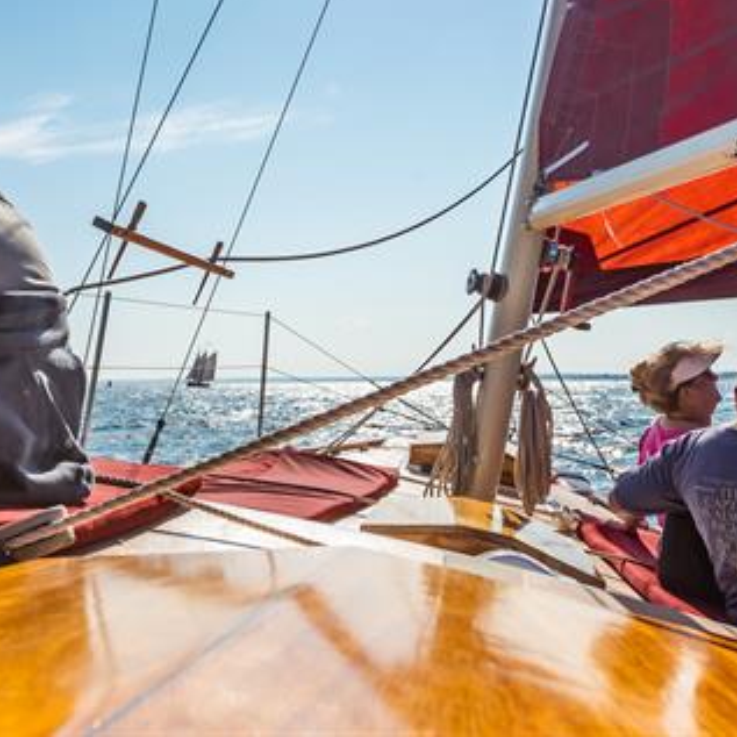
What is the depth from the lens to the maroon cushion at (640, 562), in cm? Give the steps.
Edge pixels: (578, 520), (719, 618)
Real span parallel to the image plane ≈ 41.7 cm
Apparent span = √((719 - 578)² + (618 - 520)²) = 172 px
Focal length ≈ 720 px
Depth = focal length · real span / apparent span = 720 · 41.7 / 172 = 174.6 cm
